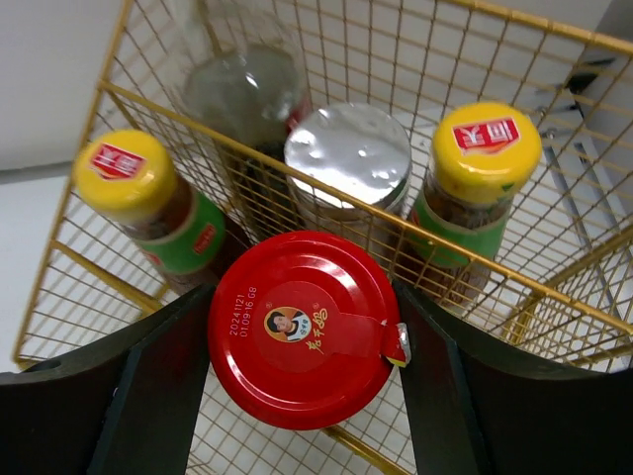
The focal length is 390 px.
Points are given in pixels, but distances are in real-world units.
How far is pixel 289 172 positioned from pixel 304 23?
229 mm

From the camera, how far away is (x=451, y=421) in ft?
0.279

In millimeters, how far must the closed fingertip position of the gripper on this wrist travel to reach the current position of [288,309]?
22

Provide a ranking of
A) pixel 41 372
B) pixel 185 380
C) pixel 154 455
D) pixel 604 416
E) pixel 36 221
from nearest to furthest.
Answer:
pixel 604 416 < pixel 41 372 < pixel 154 455 < pixel 185 380 < pixel 36 221

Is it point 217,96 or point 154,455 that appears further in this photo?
point 217,96

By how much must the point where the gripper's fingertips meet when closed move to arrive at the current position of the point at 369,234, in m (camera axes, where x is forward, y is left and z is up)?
(0.027, -0.028, 0.022)

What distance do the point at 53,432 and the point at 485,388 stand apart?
0.070 metres

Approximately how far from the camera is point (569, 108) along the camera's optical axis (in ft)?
1.353

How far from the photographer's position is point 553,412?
4.9 cm

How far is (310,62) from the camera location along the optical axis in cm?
36.5

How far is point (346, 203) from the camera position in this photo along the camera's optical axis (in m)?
0.153

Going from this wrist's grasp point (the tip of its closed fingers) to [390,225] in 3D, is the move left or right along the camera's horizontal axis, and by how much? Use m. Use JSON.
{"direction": "right", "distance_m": 0.035}

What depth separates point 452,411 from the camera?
84mm

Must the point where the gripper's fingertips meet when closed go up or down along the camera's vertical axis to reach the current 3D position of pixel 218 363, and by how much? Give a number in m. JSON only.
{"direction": "down", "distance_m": 0.020}

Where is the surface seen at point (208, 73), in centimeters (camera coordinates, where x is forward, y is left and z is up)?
(17.4, 4.9, 7.4)

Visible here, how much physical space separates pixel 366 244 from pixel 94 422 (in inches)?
5.39

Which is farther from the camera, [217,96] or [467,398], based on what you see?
[217,96]

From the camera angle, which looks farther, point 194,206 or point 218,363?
point 194,206

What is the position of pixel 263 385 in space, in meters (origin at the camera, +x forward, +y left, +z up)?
(0.122, 0.017, -0.046)

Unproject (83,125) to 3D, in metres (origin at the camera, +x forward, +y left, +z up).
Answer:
(0.406, 0.246, 0.121)

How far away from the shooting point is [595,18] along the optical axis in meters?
0.349

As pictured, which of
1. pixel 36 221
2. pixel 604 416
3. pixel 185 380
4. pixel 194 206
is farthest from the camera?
pixel 36 221

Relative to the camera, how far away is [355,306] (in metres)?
0.127

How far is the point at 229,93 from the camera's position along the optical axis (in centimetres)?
17.4

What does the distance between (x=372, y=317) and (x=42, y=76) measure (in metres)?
0.389

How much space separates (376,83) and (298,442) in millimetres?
336

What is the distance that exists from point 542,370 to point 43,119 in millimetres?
480
